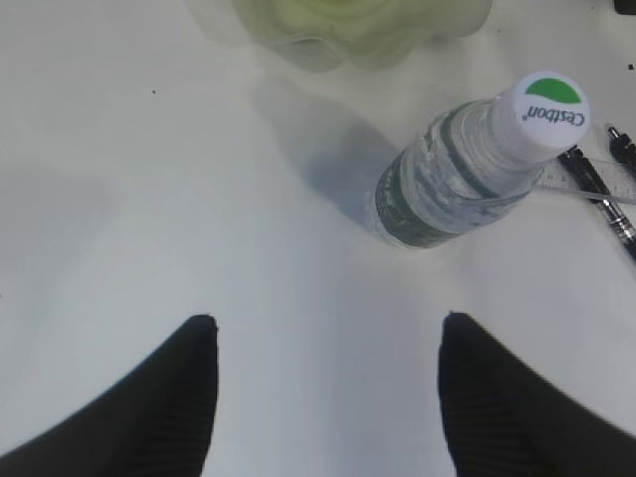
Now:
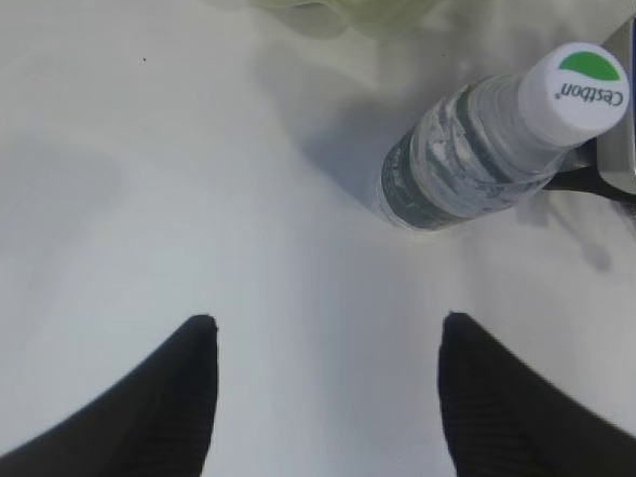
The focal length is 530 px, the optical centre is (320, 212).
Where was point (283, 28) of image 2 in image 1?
[283, 63]
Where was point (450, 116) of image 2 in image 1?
[435, 138]
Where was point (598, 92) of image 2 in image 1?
[562, 113]
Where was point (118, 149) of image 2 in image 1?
[129, 175]
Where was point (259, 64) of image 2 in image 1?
[261, 95]
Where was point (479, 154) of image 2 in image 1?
[462, 173]
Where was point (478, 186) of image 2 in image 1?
[464, 202]
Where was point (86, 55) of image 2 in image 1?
[101, 90]
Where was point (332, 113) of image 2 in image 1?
[329, 140]
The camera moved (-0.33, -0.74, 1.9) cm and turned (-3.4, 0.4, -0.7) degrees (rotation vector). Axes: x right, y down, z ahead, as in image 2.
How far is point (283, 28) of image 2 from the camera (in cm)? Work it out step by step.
Match in image 1: (283, 63)
Lens distortion: small
With the camera's turn undone = (283, 63) rotated by (3.4, -0.4, 0.7) degrees = (281, 28)
Shift in x = 281 - 283 = -2 px, too small to triangulate
Estimated depth ~ 35.2 cm
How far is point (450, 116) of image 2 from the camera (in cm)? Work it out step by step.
Match in image 1: (435, 138)
Lens distortion: small
With the camera's turn undone = (435, 138) rotated by (3.4, -0.4, 0.7) degrees = (433, 107)
Shift in x = 433 - 450 = -17 px
Pixels from centre = 433 - 320 = 113 px
Depth = (focal length * move right - pixels from centre * move ahead) / shift = (530 * (-0.33) - 113 * 1.9) / (-17) = (-174.9 - 214.7) / (-17) = -389.6 / (-17) = 22.9 cm
